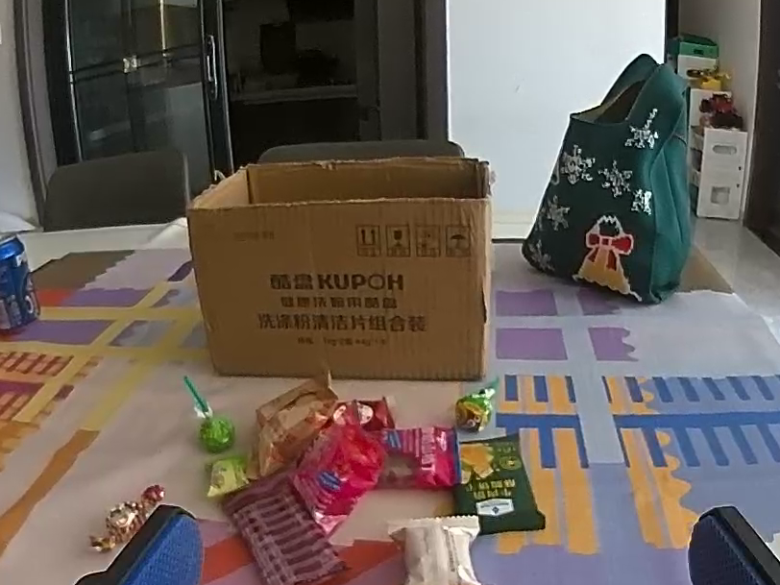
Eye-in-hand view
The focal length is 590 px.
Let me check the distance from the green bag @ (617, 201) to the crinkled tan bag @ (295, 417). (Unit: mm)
~376 mm
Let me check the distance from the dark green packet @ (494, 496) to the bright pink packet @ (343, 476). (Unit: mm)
~86 mm
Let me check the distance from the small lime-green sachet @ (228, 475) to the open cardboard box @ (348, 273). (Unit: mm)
~166 mm
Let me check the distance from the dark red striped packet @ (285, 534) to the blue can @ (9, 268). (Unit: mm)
~500 mm
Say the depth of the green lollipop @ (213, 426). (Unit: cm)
~37.6 cm
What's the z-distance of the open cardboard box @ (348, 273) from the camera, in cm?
~42.2 cm
